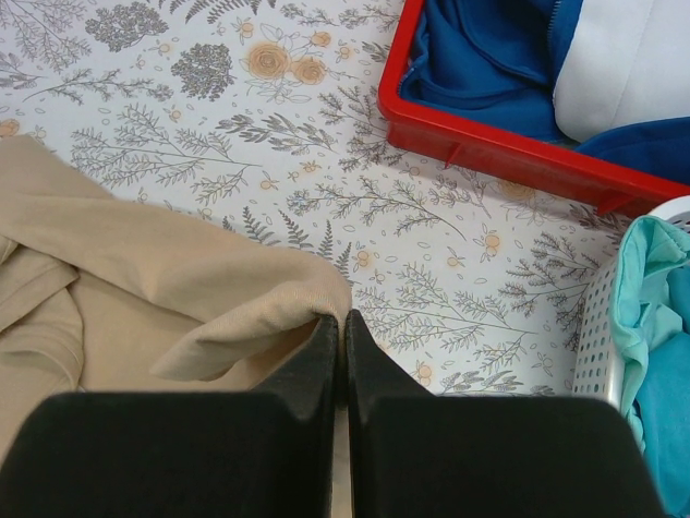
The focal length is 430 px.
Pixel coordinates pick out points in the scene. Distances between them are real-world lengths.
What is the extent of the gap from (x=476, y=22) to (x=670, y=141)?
18.5 centimetres

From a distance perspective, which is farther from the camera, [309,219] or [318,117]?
[318,117]

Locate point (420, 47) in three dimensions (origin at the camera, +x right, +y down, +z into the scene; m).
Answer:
(0.060, -0.168, 0.340)

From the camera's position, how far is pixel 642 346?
0.833ft

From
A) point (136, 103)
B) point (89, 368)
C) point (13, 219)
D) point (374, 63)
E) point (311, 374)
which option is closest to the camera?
point (311, 374)

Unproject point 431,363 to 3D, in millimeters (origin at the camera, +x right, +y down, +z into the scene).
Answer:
(71, 86, 351)

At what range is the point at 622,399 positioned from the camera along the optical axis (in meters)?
0.263

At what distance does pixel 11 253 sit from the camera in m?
0.313

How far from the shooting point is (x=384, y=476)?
0.032 metres

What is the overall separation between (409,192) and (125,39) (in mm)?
305

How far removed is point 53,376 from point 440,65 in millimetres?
405

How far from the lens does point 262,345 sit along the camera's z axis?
0.152 m

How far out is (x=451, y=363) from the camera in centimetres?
35.2

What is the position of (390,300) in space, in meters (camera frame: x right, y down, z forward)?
(0.039, 0.035, 0.361)

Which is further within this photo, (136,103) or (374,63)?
(374,63)

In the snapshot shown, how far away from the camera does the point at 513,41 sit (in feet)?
1.201

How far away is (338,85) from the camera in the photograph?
408 mm

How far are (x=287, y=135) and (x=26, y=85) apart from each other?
0.240 metres

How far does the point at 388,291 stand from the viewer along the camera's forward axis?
0.363 m

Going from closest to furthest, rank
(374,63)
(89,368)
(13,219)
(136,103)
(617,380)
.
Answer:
(617,380) < (13,219) < (89,368) < (136,103) < (374,63)

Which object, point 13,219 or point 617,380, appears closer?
point 617,380

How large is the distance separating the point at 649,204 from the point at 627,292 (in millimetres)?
128

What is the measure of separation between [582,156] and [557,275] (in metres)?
0.109
